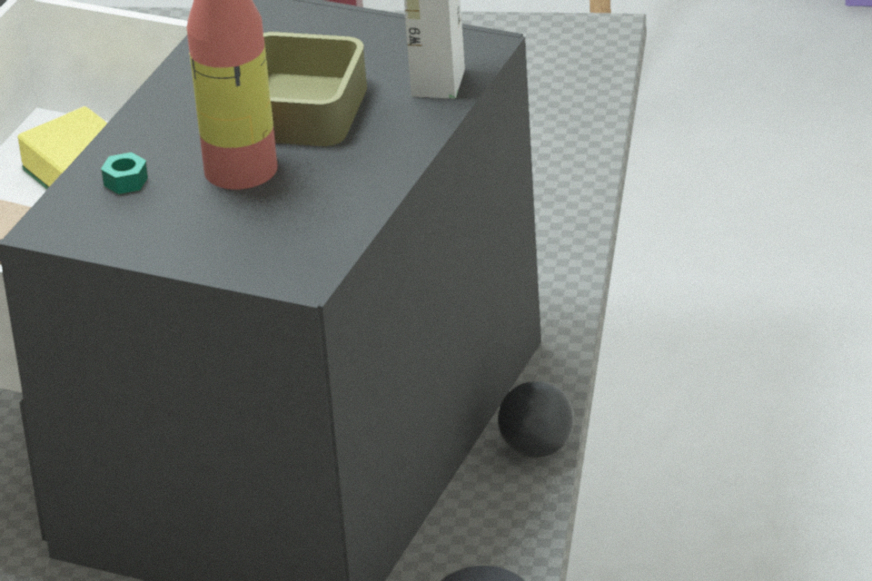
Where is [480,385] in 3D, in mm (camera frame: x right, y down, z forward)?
(39, 83, 2909)

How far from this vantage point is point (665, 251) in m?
4.203

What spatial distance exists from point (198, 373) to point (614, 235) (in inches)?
26.58

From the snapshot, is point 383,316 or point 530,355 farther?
point 530,355

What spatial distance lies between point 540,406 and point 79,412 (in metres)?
0.408

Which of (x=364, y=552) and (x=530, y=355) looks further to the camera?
(x=530, y=355)

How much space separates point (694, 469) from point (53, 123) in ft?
3.654

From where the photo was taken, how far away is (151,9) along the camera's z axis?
3575 millimetres

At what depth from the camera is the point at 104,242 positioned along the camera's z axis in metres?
2.633

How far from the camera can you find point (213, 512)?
2.716m

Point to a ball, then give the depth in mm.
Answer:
(536, 418), 2857 mm

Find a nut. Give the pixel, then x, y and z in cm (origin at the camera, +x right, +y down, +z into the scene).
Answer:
[124, 173], at (-25.1, -9.4, 268.2)

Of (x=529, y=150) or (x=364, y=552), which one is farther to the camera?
(x=529, y=150)

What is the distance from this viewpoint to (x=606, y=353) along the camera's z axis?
403.4cm

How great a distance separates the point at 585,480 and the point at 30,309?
1.286 meters

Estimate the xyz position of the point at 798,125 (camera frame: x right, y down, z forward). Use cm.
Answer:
(48.3, -21.9, 442.3)

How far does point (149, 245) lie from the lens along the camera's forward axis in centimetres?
262.6

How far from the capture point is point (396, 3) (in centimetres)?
475.0

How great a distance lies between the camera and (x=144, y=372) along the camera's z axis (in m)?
2.657
